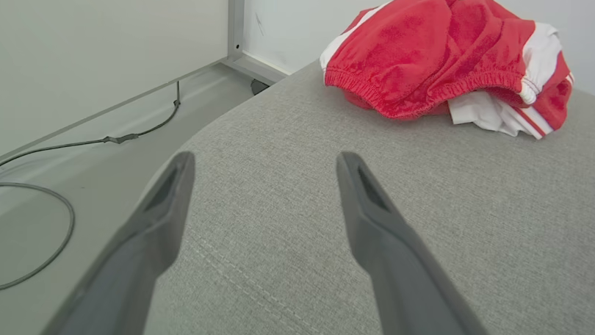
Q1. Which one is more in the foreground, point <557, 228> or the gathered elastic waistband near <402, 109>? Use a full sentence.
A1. In the depth comparison of point <557, 228> and the gathered elastic waistband near <402, 109>, the closer one is point <557, 228>.

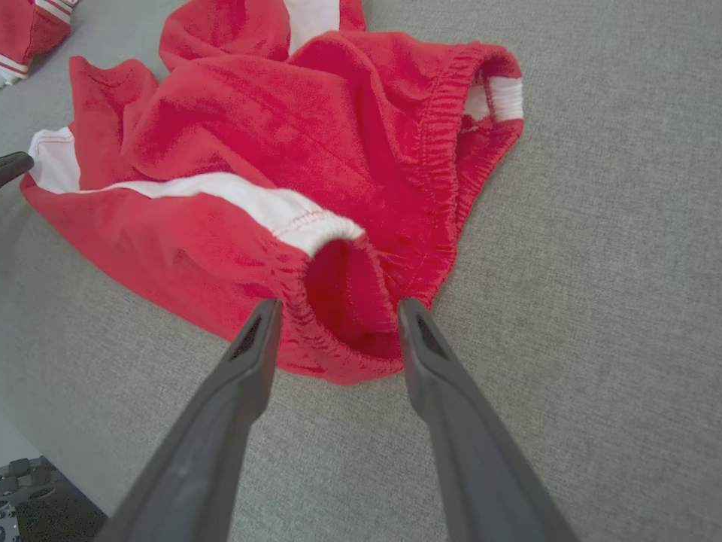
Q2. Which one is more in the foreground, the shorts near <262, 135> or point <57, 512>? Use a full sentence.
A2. In the depth comparison of the shorts near <262, 135> and point <57, 512>, the closer one is the shorts near <262, 135>.

